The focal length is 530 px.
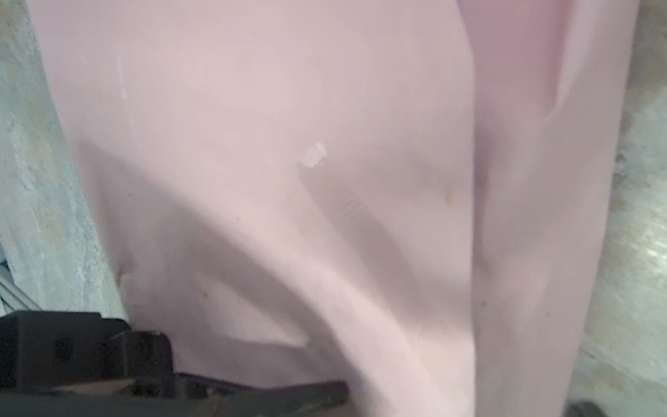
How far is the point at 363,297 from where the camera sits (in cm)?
11.6

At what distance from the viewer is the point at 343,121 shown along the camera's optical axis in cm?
9.6

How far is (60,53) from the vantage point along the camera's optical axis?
0.150m

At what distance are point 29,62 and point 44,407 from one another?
32.7 cm

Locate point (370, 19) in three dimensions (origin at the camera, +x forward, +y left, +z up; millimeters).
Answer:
(81, -6, 28)

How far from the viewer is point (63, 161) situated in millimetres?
420

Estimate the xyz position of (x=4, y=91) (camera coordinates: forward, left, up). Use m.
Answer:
(0.451, 0.254, 0.089)

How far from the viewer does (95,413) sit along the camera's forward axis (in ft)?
0.442

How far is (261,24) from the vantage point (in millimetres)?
98

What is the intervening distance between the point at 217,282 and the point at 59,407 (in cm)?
4.1

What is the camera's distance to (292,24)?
9.3 cm

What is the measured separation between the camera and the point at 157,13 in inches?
4.57

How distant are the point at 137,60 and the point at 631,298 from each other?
0.147 meters

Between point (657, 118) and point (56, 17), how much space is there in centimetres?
15.6

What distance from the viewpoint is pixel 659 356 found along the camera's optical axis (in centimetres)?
15.4

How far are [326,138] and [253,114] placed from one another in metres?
0.019

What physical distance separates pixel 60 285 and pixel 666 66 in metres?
0.545

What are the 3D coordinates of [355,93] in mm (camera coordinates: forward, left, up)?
(91, -4, 19)
